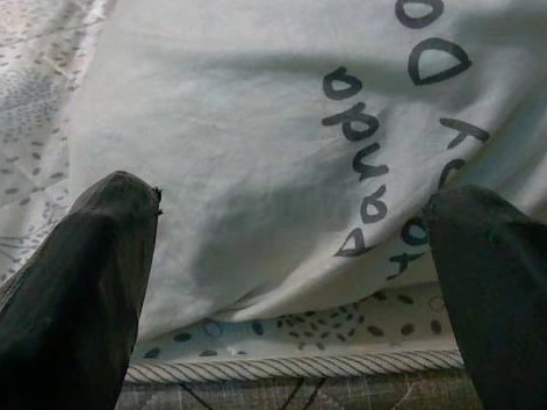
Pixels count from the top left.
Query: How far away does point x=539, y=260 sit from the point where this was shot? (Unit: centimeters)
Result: 7.1 centimeters
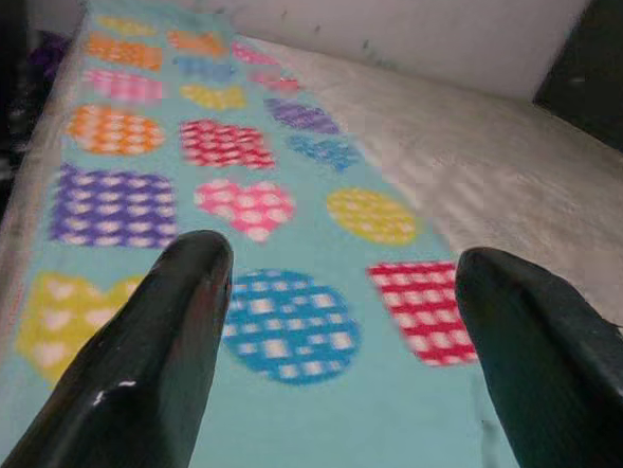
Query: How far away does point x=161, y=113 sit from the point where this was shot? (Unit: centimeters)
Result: 66.5 centimeters
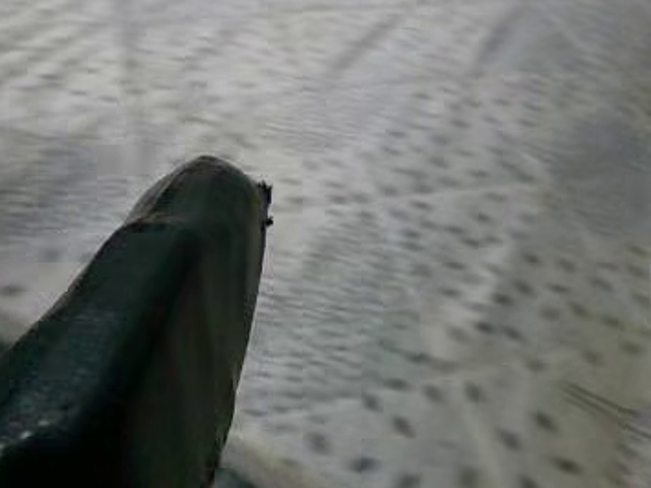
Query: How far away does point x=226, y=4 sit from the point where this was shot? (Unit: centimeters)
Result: 49.8 centimeters
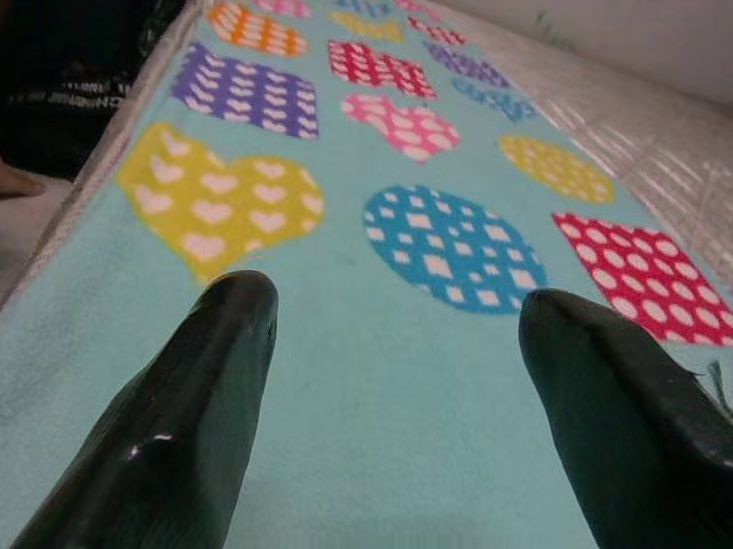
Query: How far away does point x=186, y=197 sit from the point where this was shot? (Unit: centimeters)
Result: 25.9 centimeters
